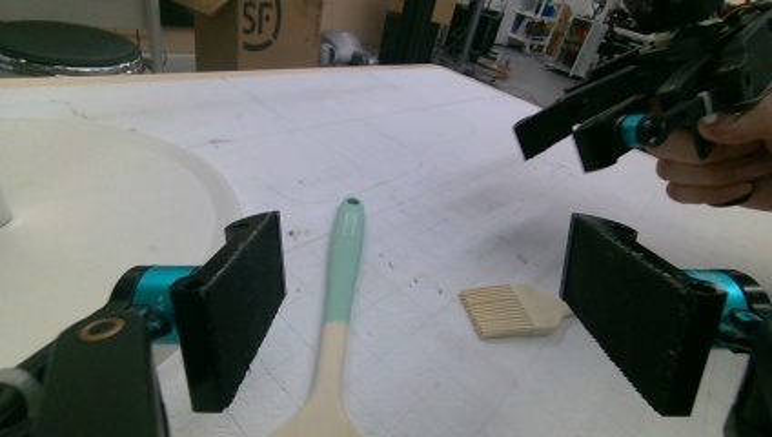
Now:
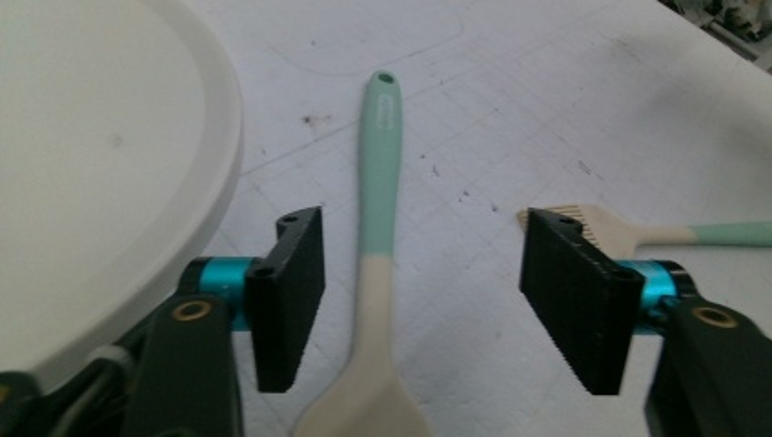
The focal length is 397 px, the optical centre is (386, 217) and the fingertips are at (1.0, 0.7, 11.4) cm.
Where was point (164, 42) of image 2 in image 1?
[190, 186]
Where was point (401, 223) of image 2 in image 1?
[359, 302]
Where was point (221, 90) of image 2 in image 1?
[227, 214]
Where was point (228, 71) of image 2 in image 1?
[234, 203]
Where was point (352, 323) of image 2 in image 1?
[313, 373]
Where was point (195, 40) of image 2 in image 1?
[212, 184]
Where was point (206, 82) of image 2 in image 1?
[217, 210]
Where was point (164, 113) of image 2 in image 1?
[186, 230]
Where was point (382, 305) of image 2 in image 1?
[337, 357]
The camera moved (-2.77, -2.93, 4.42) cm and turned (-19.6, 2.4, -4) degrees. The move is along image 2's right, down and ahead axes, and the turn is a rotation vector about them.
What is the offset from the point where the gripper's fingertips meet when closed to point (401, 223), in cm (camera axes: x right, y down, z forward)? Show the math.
Match in image 1: (359, 302)
Lens distortion: small
Without the rotation = (359, 302) rotated by (19.6, -2.4, 4) degrees = (341, 162)
Parallax in y = 162 − 223 = -61 px
Pixels from centre = 162 − 217 = -55 px
Depth = (focal length × move down − pixels from centre × move ahead) ÷ parallax = (397 × (-2.93) − (-55) × 4.42) ÷ (-61) = (-1163.21 − (-243.1)) ÷ (-61) = -920.11 ÷ (-61) = 15.1 cm
Right of the camera = (x − centre x) × depth ÷ focal length = (401 − 386) × 15.1 ÷ 397 = 0.6 cm
Down from the camera = (y − centre y) × depth ÷ focal length = (223 − 217) × 15.1 ÷ 397 = 0.2 cm
Offset = (right, down, depth) − fingertips = (0.6, 0.2, 15.1) − (1.0, 0.7, 11.4) = (-0.4, -0.5, 3.7) cm
Between the fingers? no
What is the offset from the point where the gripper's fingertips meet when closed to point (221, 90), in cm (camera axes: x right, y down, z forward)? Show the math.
Match in image 1: (227, 214)
Lens distortion: small
Without the rotation = (227, 214) rotated by (19.6, -2.4, 4) degrees = (201, 58)
Parallax in y = 58 − 90 = -32 px
Pixels from centre = 58 − 217 = -159 px
Depth = (focal length × move down − pixels from centre × move ahead) ÷ parallax = (397 × (-2.93) − (-159) × 4.42) ÷ (-32) = (-1163.21 − (-702.78)) ÷ (-32) = -460.43 ÷ (-32) = 14.4 cm
Right of the camera = (x − centre x) × depth ÷ focal length = (221 − 386) × 14.4 ÷ 397 = -6.0 cm
Down from the camera = (y − centre y) × depth ÷ focal length = (90 − 217) × 14.4 ÷ 397 = -4.6 cm
Offset = (right, down, depth) − fingertips = (-6.0, -4.6, 14.4) − (1.0, 0.7, 11.4) = (-7.0, -5.3, 3.0) cm
Between the fingers? no
